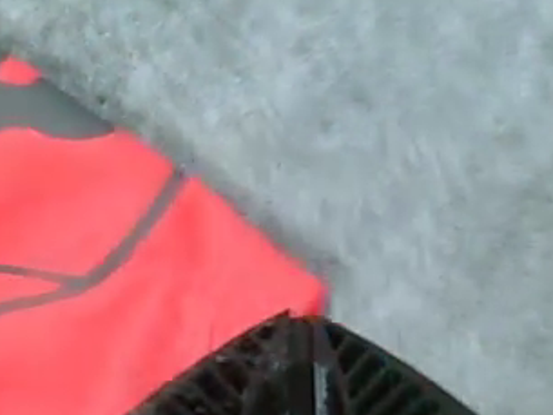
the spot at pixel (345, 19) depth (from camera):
21.0 cm
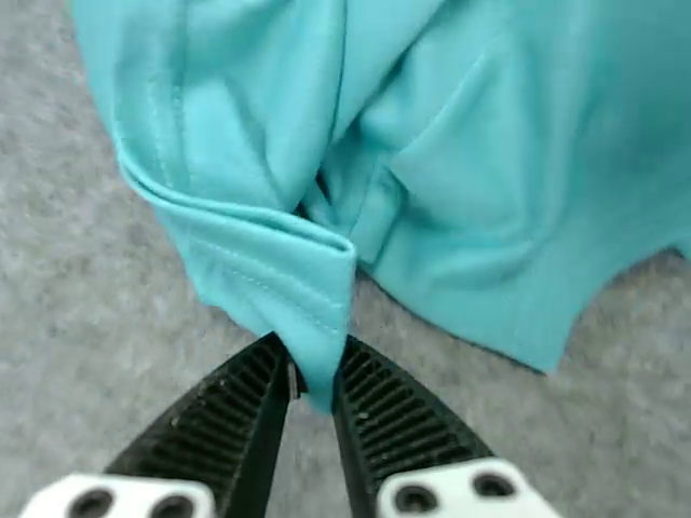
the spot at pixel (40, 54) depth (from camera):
14.5 cm
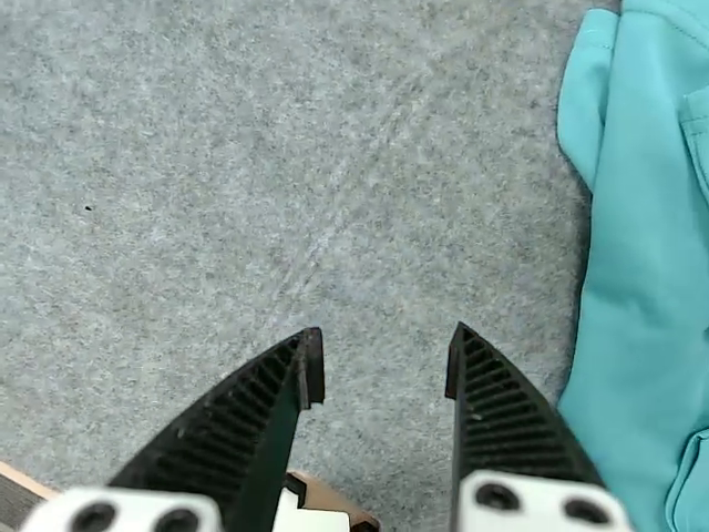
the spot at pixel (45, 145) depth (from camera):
24.5 cm
